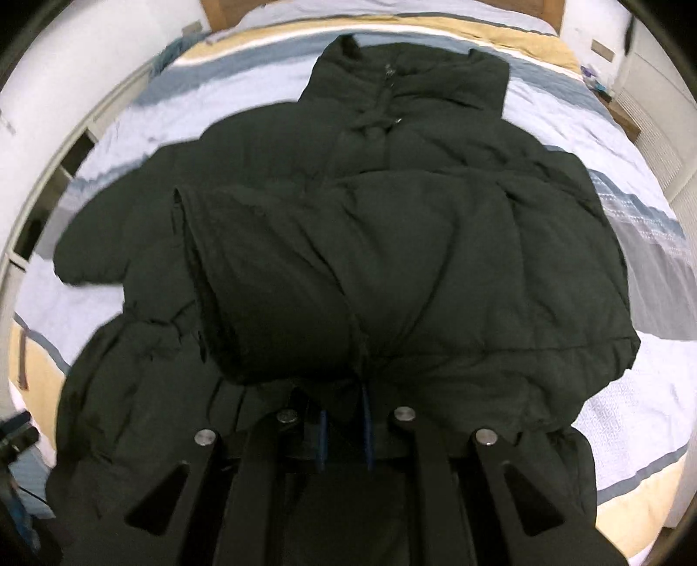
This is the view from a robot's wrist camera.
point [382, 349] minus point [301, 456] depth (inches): 2.5
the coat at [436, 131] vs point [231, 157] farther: point [231, 157]
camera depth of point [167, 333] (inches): 6.7
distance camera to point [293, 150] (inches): 9.7
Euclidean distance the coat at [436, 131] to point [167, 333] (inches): 11.8
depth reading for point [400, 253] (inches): 5.0
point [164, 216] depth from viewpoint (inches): 9.1
